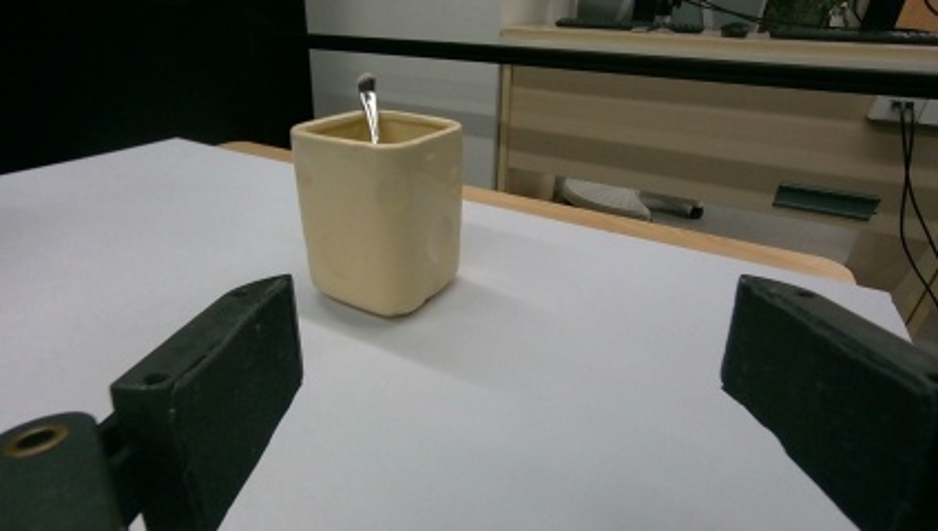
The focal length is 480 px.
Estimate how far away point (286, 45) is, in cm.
146.1
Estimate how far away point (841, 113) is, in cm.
110.0
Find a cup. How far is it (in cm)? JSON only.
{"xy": [379, 191], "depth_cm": 25.0}
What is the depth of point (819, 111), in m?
1.121
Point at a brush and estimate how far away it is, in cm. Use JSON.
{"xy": [366, 82], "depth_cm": 31.6}
